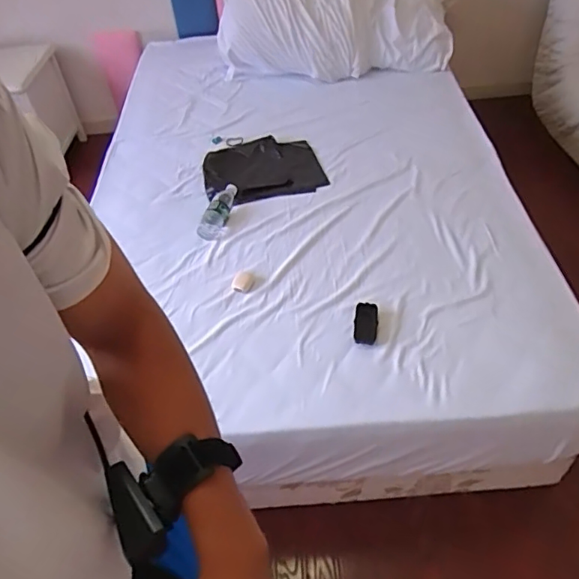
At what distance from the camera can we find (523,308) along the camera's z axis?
1.279 m

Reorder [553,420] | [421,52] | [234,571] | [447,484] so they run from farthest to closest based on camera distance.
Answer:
[421,52] → [447,484] → [553,420] → [234,571]

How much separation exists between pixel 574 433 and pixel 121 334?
3.575 feet

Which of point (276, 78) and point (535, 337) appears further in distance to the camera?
point (276, 78)

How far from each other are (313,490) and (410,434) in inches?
15.18

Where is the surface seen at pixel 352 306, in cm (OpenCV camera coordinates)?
(15.8, 4.2, 132.4)

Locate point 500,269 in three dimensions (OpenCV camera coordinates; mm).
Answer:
(555, -52, 1394)

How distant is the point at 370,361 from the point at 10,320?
994mm

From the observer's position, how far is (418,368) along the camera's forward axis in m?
1.177

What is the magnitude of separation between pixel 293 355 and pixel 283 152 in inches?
36.26

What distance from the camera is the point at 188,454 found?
1.277ft

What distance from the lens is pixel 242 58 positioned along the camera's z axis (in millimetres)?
2330

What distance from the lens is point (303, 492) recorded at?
4.566 ft

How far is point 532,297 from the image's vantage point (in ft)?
4.268

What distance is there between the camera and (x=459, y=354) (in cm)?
120.6

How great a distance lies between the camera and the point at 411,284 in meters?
1.387

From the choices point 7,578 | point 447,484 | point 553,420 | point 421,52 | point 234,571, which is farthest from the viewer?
point 421,52

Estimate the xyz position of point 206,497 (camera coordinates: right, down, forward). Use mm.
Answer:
(-59, 149, 380)

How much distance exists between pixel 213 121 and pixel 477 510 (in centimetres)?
166.3

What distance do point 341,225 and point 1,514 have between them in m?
1.362

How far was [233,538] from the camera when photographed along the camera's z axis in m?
0.365

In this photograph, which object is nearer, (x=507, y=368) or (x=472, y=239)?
(x=507, y=368)

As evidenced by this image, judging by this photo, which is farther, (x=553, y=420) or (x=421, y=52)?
(x=421, y=52)
